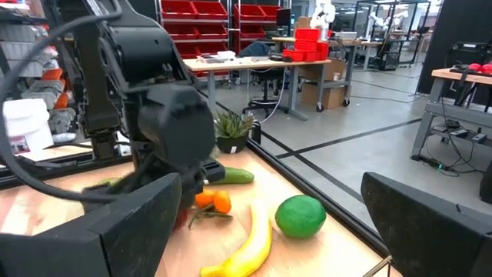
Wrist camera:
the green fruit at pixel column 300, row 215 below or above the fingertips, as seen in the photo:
below
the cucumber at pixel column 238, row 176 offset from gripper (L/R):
left by 3.0 centimeters
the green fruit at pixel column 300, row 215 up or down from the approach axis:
down
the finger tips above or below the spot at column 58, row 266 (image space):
above
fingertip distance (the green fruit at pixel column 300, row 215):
30.9 centimeters
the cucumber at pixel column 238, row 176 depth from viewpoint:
54.8 centimeters
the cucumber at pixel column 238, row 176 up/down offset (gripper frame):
down by 21.3 centimeters
